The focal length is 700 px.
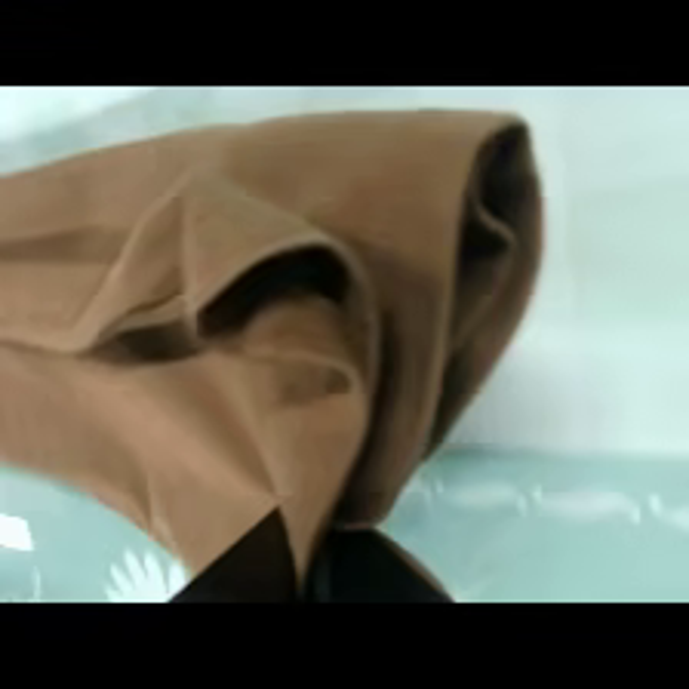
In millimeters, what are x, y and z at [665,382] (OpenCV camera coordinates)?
(104, 0, 201)

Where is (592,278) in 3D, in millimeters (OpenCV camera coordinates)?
(84, -30, 202)

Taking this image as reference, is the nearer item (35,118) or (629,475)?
(629,475)

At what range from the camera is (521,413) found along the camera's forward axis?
23.1 centimetres

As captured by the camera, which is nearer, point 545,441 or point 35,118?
point 545,441

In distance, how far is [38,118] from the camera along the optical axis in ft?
1.033

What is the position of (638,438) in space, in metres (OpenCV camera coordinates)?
(0.102, 0.017, 0.212)

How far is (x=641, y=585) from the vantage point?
0.741 ft

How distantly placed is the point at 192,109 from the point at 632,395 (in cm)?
18.4

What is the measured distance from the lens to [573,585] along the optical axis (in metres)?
0.239

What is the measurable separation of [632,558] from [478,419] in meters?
0.064

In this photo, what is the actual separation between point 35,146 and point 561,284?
9.47 inches

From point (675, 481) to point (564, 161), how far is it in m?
0.099

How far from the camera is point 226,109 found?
0.256m

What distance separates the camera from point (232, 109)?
0.837ft

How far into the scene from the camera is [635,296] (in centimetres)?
19.6

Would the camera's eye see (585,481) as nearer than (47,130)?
Yes

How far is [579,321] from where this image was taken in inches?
8.21

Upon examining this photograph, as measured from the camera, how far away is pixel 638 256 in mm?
192

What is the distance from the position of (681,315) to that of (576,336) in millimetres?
28
